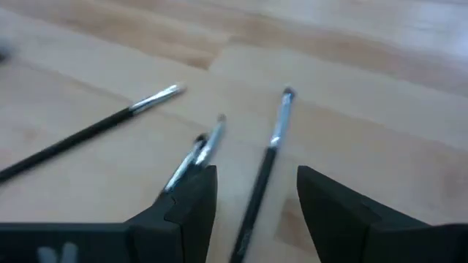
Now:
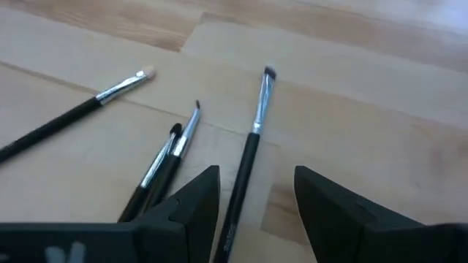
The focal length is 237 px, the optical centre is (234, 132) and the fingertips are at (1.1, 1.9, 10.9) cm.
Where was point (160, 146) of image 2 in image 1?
[184, 156]
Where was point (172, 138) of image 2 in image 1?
[195, 148]
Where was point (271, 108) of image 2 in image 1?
[289, 125]
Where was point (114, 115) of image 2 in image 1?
[145, 125]
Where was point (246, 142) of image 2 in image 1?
[264, 155]
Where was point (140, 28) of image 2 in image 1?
[173, 48]
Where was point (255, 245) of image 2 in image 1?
[268, 252]
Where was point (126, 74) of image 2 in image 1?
[160, 88]
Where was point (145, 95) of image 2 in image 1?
[174, 107]
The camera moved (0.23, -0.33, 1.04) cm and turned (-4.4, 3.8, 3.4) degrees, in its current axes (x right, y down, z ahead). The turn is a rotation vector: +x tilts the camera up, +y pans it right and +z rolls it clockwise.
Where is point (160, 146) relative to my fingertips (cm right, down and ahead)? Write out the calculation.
Same point in image 1: (184, 156)
Lens distortion: small
Corrected for the turn = (184, 156) rotated by (4.4, -3.8, -3.4) degrees = (169, 141)
Parallax in x = 169 - 160 = 9 px, too small to triangulate
Depth by eye ≈ 12.7 cm
Right of the camera = (x - centre x) · depth / focal length = (160 - 234) · 12.7 / 237 = -4.0 cm
Down from the camera = (y - centre y) · depth / focal length = (146 - 132) · 12.7 / 237 = 0.8 cm
Offset = (right, down, depth) - fingertips = (-4.0, 0.8, 12.7) - (1.1, 1.9, 10.9) = (-5.1, -1.1, 1.8) cm
Between the fingers? no
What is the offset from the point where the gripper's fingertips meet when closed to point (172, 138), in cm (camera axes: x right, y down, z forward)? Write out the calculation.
Same point in image 1: (195, 148)
Lens distortion: small
Corrected for the turn = (195, 148) rotated by (4.4, -3.8, -3.4) degrees = (179, 133)
Parallax in x = 179 - 172 = 7 px, too small to triangulate
Depth by eye ≈ 12.7 cm
Right of the camera = (x - centre x) · depth / focal length = (172 - 234) · 12.7 / 237 = -3.3 cm
Down from the camera = (y - centre y) · depth / focal length = (138 - 132) · 12.7 / 237 = 0.3 cm
Offset = (right, down, depth) - fingertips = (-3.3, 0.3, 12.7) - (1.1, 1.9, 10.9) = (-4.4, -1.6, 1.8) cm
Between the fingers? no
